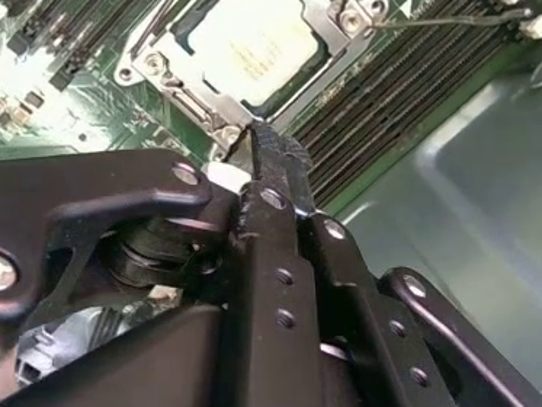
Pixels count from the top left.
Q1. The spot at pixel x=363, y=3 and the spot at pixel x=308, y=292: which of them is farther from the lens?
A1. the spot at pixel x=363, y=3

Q2. The spot at pixel x=102, y=201 and the spot at pixel x=224, y=71: which of them is farther from the lens?
A2. the spot at pixel x=224, y=71

Q3. What's the camera depth reading for the spot at pixel x=93, y=122? In mm, please.
A3. 245 mm

Q4. I'd like the distance from the camera to the spot at pixel x=348, y=63. In mm, please.
A4. 250 mm

Q5. The spot at pixel x=435, y=263 is how far from the spot at pixel x=308, y=292? In mm, please.
A5. 139 mm

Q6. The spot at pixel x=435, y=263 is how far from the camera? In mm, please.
A6. 221 mm

